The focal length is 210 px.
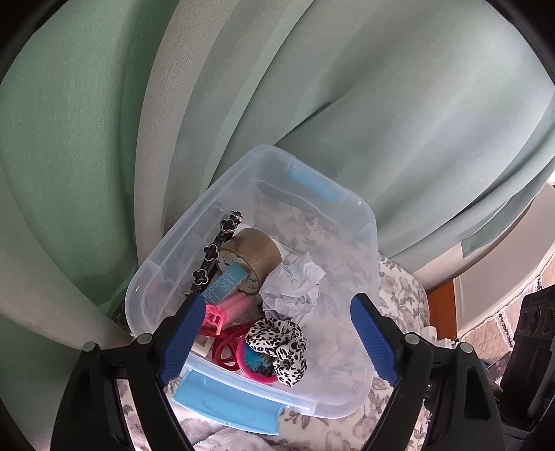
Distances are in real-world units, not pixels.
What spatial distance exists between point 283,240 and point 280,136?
0.199m

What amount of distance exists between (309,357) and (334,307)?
11.3 cm

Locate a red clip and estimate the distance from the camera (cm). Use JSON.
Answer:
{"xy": [225, 347], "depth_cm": 23.9}

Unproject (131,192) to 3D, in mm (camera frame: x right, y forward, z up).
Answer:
(-215, 258, 67)

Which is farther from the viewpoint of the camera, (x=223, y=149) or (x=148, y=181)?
(x=223, y=149)

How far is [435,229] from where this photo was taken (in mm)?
384

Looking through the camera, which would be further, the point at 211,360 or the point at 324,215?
the point at 324,215

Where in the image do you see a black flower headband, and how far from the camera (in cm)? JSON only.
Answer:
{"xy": [212, 250], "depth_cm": 20.2}

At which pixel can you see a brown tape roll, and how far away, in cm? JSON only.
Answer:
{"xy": [257, 253], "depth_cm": 28.2}

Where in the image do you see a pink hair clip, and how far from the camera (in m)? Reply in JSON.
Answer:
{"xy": [225, 310], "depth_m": 0.233}

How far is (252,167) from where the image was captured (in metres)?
0.286

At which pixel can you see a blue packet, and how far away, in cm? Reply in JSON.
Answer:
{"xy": [225, 281], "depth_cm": 26.8}

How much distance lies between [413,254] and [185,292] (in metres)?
0.530

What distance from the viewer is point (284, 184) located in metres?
0.333

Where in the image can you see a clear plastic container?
(347, 222)

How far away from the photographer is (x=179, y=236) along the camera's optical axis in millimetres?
158

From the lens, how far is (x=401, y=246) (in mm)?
463

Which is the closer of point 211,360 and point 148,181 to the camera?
point 148,181

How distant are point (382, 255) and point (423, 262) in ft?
0.466

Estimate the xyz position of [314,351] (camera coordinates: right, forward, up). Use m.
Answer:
(0.062, 0.307, -0.184)

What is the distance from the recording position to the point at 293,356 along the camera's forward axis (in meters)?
0.178

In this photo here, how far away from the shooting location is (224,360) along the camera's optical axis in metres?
0.225

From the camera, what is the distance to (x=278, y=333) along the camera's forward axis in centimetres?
21.8
